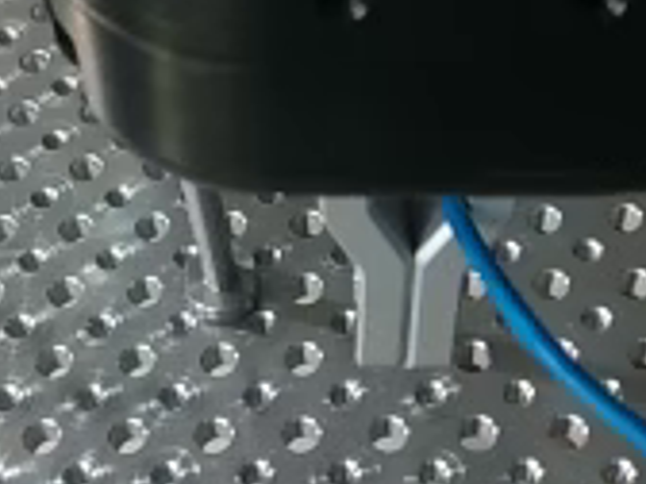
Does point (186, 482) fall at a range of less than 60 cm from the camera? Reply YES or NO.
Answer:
YES.
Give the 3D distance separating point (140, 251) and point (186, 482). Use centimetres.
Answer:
About 6.5 cm.
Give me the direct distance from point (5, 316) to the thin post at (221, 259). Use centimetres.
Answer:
About 5.9 cm.
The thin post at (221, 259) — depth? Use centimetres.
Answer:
About 27.1 cm.
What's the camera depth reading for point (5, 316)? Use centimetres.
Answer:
About 28.8 cm.
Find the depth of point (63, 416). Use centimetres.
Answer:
About 27.1 cm.
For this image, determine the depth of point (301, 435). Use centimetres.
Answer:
About 26.7 cm.
